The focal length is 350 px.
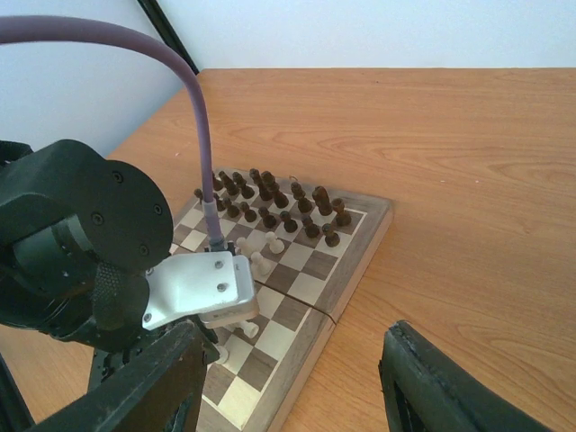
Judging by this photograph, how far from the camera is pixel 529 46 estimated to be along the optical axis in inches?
17.79

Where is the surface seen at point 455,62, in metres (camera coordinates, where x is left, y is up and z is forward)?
(-0.251, 0.229, 0.524)

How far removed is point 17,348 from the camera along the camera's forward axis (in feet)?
1.622

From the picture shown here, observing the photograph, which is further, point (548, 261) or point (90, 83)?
point (90, 83)

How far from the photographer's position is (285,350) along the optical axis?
1.056 feet

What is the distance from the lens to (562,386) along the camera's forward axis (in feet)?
0.832

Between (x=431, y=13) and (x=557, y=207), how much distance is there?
1.055ft

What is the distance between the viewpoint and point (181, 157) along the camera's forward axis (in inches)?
26.36

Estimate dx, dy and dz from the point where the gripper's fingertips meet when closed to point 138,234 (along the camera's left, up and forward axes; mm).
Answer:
(75, 24, 77)

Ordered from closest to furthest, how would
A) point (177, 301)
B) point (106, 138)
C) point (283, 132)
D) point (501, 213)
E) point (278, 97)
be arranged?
point (177, 301), point (501, 213), point (283, 132), point (278, 97), point (106, 138)

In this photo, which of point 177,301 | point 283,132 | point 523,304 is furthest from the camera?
point 283,132

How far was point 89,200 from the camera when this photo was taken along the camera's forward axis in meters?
0.154

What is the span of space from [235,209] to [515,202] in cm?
31.9

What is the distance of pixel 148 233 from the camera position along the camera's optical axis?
178 millimetres

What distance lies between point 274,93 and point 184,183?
0.254 m

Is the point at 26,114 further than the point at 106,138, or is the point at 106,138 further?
the point at 106,138

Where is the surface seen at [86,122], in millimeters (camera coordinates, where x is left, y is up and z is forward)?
(460, 211, 797)

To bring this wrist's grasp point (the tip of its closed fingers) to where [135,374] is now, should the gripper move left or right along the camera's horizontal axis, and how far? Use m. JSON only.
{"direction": "left", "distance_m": 0.028}

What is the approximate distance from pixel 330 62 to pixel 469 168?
0.372 m

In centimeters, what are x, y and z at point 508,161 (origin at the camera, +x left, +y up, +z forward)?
(-24.7, 6.0, 39.1)

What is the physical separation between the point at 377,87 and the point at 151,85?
23.49 inches

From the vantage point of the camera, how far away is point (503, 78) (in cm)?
47.7

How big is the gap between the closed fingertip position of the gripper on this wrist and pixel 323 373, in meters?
0.254

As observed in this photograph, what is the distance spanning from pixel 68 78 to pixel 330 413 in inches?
32.37

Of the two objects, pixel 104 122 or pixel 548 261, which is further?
pixel 104 122

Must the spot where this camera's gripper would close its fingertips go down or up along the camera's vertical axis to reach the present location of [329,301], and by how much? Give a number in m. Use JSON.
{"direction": "down", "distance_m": 0.048}

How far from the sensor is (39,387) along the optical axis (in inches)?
17.08
